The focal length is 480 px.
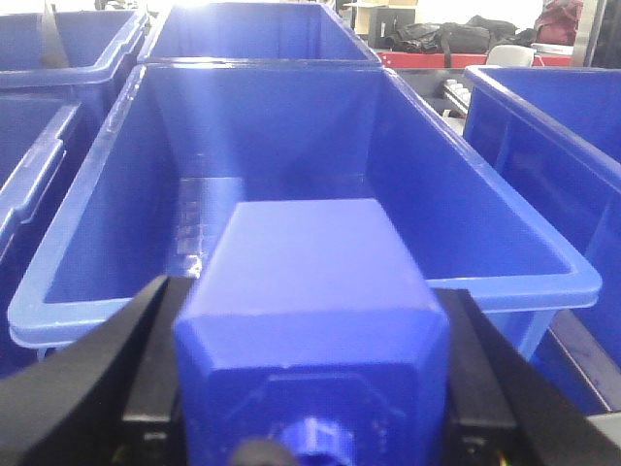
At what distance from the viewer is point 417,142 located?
0.562 metres

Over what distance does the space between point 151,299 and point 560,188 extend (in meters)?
0.522

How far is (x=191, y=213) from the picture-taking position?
2.140 ft

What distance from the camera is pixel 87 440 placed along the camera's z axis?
0.068 m

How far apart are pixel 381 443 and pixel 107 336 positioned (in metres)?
0.050

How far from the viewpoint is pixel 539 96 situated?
74.0 cm

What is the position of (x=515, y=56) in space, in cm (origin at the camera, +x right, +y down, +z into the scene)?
(106.2, -76.3, 237.2)

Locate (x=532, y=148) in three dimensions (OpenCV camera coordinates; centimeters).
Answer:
(27.3, -7.5, 56.5)

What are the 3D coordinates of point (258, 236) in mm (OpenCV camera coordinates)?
(-9, 5, 105)

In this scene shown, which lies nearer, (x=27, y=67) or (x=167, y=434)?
(x=167, y=434)

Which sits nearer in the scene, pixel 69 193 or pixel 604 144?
pixel 69 193

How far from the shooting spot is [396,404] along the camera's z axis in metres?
0.068

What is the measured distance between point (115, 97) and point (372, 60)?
0.364m

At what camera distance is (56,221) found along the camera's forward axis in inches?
13.34

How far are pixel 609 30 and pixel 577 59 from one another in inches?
3.21

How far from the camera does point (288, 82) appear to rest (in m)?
0.675

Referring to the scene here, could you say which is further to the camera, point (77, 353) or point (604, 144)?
point (604, 144)

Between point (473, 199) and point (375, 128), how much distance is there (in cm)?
29.1

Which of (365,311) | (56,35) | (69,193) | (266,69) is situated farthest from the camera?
(56,35)

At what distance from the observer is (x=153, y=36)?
2.515 feet

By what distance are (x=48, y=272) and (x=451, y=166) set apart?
0.366m

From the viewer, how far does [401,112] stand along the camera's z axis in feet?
2.005

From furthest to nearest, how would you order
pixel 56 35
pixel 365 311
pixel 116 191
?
1. pixel 56 35
2. pixel 116 191
3. pixel 365 311
